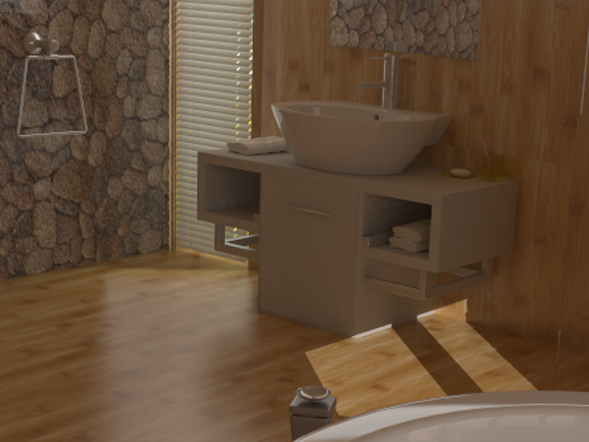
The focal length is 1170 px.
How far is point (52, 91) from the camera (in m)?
4.476
